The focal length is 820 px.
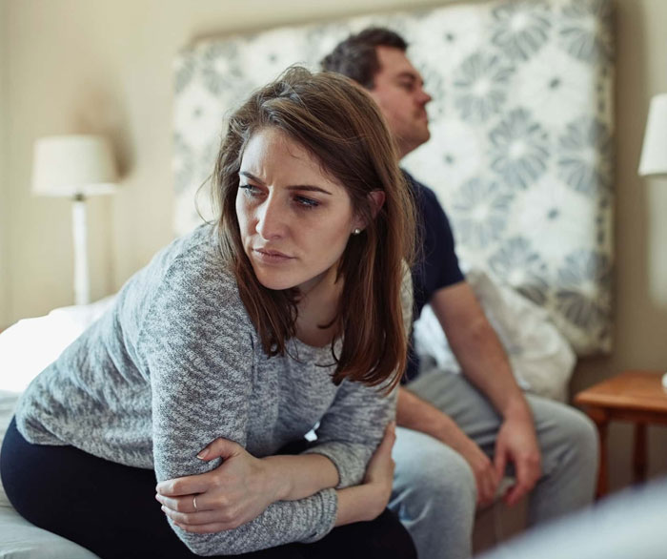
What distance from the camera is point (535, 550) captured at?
0.22 m

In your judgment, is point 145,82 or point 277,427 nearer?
point 277,427

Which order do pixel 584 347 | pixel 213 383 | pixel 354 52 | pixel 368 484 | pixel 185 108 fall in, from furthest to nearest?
pixel 185 108 > pixel 584 347 > pixel 354 52 > pixel 368 484 > pixel 213 383

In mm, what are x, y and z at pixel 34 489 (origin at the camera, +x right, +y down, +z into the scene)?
(-390, 274, 1068)

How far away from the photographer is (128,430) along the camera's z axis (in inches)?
41.0

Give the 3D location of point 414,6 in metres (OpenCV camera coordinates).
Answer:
(0.26, -0.88, 2.65)

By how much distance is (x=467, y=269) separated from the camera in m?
2.09

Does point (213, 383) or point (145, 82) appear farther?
point (145, 82)

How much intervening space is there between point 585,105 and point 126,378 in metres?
1.70

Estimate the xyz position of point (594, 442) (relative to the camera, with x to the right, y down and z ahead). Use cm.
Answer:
(57, 35, 178)

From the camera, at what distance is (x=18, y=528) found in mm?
1033

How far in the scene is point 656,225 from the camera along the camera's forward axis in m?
2.33

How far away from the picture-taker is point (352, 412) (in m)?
1.18

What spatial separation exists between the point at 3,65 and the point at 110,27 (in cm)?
59

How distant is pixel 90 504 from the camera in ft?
3.41

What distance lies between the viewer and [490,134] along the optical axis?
8.10 feet

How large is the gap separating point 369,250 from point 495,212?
149 centimetres

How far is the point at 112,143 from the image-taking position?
338cm

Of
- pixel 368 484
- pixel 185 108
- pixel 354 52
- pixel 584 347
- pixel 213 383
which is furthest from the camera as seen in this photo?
pixel 185 108

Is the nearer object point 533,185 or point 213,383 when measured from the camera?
point 213,383

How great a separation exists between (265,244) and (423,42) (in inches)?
69.8

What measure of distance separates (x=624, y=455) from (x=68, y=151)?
223 cm

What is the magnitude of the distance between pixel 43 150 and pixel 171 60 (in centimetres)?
61
